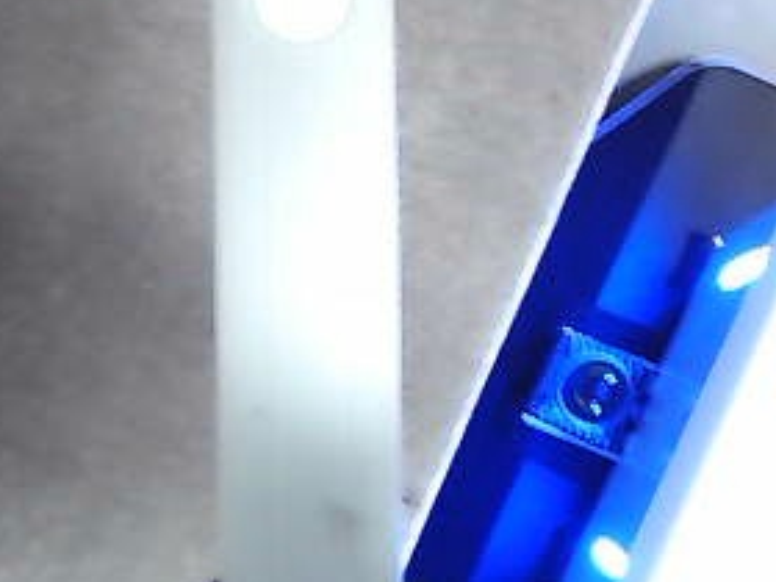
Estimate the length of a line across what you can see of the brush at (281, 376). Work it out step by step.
Actual span ≈ 1.7 cm
Edges: (217, 377), (400, 375)
Apparent span = sqrt((400 - 217)^2 + (377 - 375)^2) = 183 px
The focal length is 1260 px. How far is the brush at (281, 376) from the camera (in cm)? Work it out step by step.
Depth = focal length * actual span / apparent span = 1260 * 1.7 / 183 = 11.7 cm
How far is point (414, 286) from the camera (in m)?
0.267
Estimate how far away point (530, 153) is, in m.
0.268
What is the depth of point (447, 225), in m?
0.268
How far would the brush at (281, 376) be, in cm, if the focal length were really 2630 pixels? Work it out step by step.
Depth = focal length * actual span / apparent span = 2630 * 1.7 / 183 = 24.4 cm
